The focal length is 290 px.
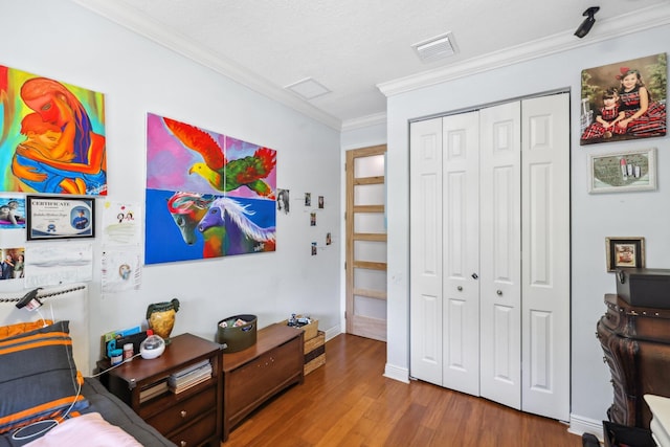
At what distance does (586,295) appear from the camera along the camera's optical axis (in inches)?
78.9

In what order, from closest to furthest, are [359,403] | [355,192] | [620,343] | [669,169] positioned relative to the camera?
[620,343] < [669,169] < [359,403] < [355,192]

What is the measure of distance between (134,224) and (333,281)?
7.80 ft

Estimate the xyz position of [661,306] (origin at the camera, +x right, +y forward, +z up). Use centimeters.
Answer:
(163, 147, -41)

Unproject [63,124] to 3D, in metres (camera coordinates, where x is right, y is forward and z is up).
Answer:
(-1.48, 1.61, 0.54)

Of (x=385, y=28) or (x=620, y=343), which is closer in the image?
(x=620, y=343)

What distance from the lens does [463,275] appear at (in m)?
2.47

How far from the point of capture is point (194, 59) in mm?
2213

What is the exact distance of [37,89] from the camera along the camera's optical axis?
153cm

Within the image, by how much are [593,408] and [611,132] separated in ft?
6.04

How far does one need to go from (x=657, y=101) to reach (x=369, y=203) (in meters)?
2.53

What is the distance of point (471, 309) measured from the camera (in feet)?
7.99

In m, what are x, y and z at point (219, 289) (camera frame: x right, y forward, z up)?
(-0.95, 2.42, -0.54)

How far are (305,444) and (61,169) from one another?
2.19 m

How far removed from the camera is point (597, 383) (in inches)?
77.5

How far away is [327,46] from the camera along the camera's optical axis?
220cm

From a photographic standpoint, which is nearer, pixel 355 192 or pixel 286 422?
pixel 286 422

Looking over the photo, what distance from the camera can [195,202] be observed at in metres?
2.23

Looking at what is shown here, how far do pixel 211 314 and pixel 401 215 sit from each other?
1839 millimetres

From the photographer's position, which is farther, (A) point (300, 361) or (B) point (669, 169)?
(A) point (300, 361)

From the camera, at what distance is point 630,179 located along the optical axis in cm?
188

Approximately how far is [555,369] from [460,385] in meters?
0.72

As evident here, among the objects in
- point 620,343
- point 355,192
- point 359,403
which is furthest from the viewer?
point 355,192
